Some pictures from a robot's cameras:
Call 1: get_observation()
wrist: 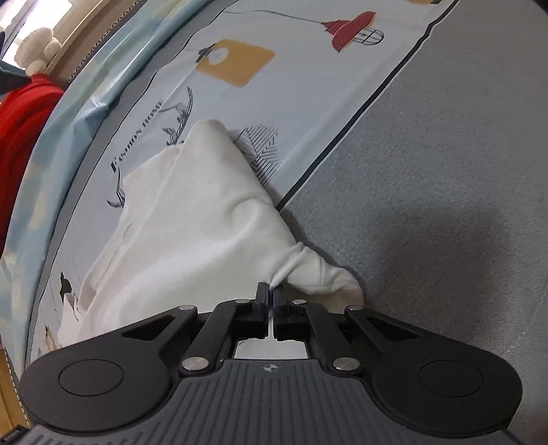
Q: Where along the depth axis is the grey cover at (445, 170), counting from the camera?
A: roughly 15.1cm
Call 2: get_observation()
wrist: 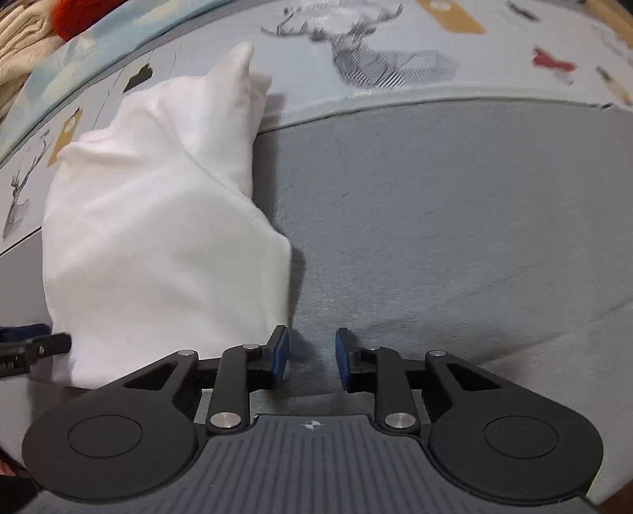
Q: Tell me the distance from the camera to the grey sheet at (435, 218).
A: roughly 18.9cm
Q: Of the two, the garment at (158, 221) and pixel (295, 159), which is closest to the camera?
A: the garment at (158, 221)
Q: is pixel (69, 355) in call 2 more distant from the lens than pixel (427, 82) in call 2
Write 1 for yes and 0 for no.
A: 0
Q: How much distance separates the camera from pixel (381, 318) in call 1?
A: roughly 8.2cm
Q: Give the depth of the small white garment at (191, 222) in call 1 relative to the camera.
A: roughly 18.4cm
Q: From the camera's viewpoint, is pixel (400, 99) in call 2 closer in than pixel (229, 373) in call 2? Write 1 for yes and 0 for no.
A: 0
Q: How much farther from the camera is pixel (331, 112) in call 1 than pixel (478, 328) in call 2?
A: 3.5cm
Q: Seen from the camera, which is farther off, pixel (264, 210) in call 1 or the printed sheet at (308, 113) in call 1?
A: the printed sheet at (308, 113) in call 1
